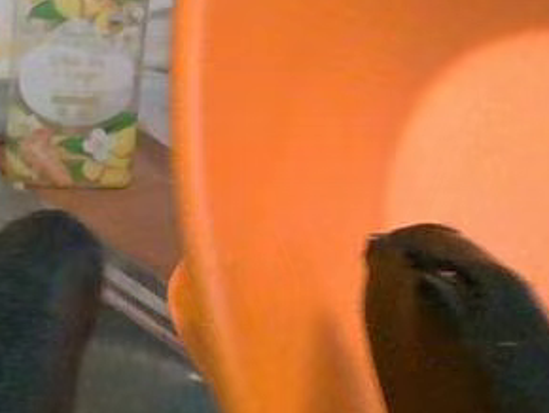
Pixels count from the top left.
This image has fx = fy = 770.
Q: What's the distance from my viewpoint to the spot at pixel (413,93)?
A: Estimated at 14.8 cm.
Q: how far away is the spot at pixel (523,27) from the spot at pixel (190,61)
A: They're about 9.1 cm apart.
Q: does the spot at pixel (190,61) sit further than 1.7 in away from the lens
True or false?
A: true
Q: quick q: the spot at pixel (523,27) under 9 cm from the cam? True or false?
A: false
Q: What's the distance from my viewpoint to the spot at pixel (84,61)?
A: Maybe 40.7 cm.
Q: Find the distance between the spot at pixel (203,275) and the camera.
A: It's roughly 9.1 cm from the lens.
